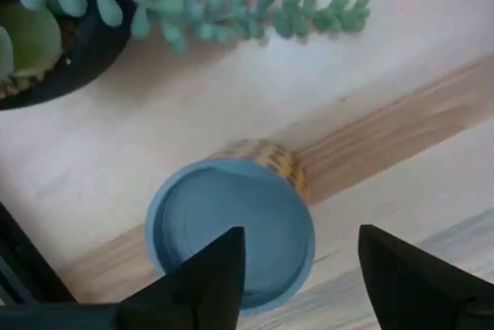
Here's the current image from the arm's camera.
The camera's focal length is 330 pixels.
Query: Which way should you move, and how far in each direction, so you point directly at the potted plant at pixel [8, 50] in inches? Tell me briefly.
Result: The move is 3.7 in to the left and 2.4 in up.
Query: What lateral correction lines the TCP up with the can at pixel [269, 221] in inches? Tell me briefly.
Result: Estimate: 0.4 in to the left.
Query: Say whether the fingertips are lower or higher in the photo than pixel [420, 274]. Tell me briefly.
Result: The fingertips are higher in the photo.
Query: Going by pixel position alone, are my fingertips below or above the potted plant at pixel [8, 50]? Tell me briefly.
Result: In the camera image, the fingertips are below the potted plant at pixel [8, 50].
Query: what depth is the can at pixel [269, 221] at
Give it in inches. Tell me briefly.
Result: About 4.9 in from the camera.
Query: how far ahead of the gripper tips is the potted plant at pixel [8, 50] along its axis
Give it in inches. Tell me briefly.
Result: About 0.5 in.
